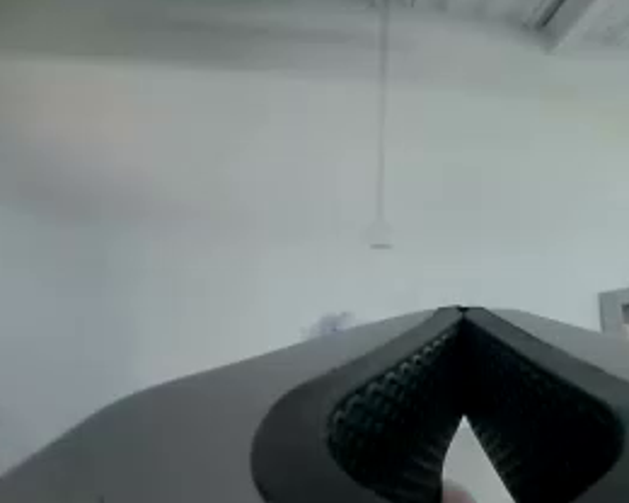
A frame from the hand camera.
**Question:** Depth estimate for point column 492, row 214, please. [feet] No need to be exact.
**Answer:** ~5 ft

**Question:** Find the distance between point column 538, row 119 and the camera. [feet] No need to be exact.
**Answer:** ~5 ft

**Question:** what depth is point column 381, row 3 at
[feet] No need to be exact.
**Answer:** ~6 ft

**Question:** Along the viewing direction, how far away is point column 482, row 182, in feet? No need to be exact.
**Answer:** ~5 ft

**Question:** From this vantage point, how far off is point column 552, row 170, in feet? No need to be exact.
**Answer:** ~5 ft

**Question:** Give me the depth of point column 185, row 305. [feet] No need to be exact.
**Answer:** ~5 ft

